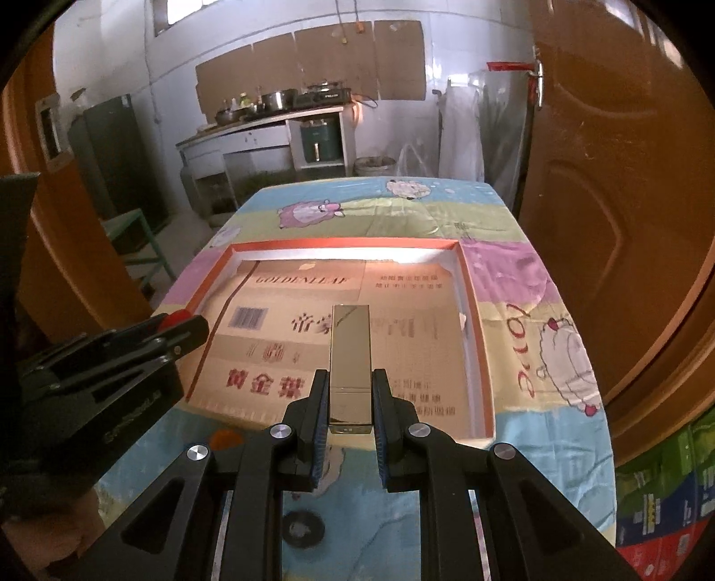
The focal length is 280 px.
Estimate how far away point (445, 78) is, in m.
1.350
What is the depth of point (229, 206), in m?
1.859
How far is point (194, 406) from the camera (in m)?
0.209
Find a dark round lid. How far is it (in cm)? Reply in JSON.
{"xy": [304, 530], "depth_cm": 13.4}
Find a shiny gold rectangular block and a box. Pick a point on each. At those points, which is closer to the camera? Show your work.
Shiny gold rectangular block: pixel (351, 353), depth ~ 11.9 cm
Box: pixel (474, 322), depth ~ 22.8 cm
Compare the depths: 11.9 < 22.8
Answer: shiny gold rectangular block
